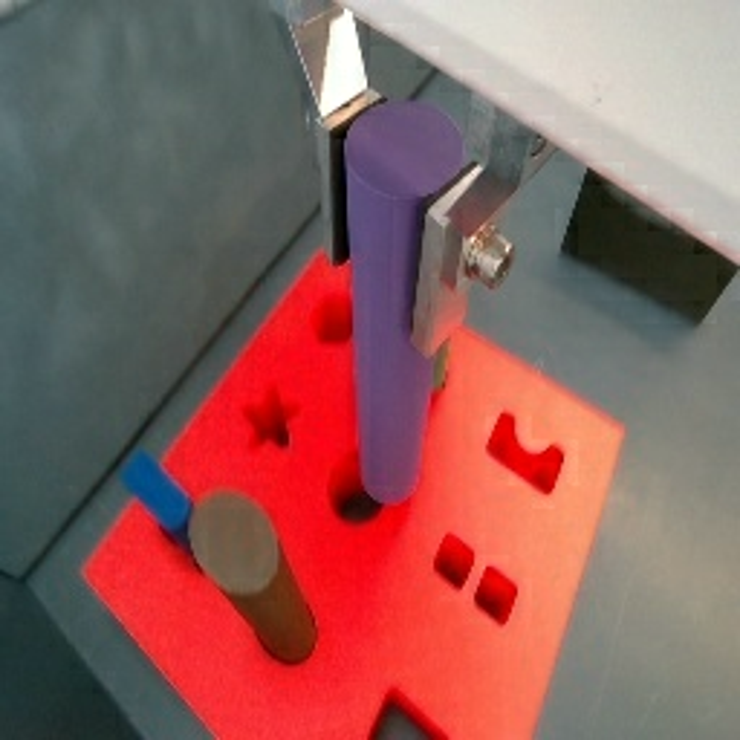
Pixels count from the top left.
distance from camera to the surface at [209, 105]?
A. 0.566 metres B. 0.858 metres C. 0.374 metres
C.
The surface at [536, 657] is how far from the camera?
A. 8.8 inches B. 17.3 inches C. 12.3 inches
A.
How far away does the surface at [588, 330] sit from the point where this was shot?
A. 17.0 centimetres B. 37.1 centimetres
B.
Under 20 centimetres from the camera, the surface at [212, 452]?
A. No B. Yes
A.
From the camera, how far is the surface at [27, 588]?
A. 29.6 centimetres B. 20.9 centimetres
A.
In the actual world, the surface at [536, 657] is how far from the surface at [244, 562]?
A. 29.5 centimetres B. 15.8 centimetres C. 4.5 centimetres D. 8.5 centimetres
B.
